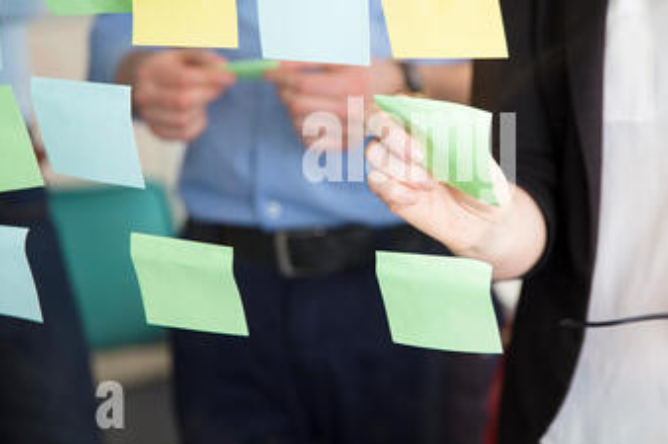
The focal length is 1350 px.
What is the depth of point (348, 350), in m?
1.191
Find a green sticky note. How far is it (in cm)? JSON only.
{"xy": [439, 302], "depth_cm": 89.5}
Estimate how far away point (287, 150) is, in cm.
117.7
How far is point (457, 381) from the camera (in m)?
1.225
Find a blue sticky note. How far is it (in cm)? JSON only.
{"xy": [313, 2], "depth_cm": 87.7}
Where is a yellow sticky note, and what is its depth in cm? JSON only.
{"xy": [441, 0], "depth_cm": 85.8}
